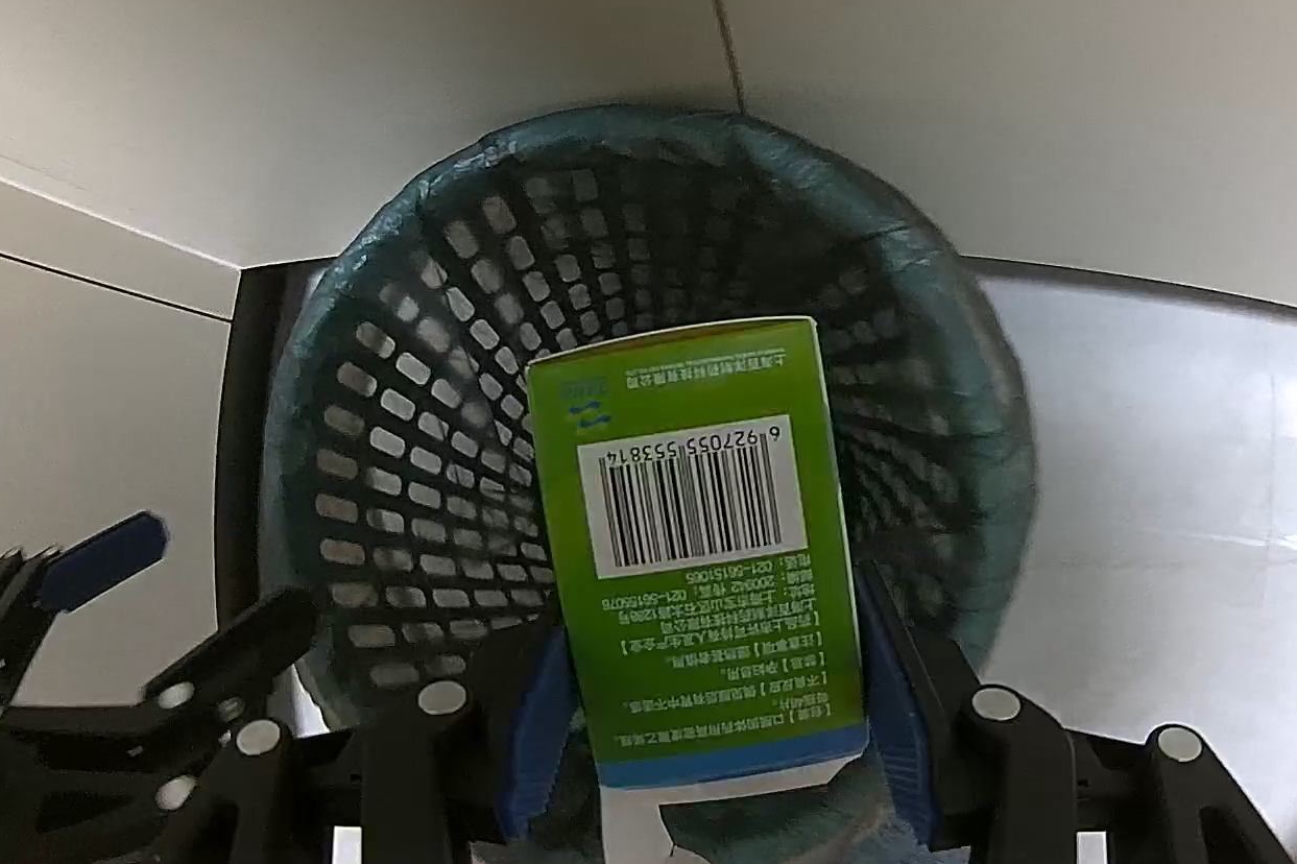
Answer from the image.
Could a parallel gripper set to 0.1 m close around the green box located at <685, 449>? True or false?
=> True.
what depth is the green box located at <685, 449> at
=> About 10.0 cm.
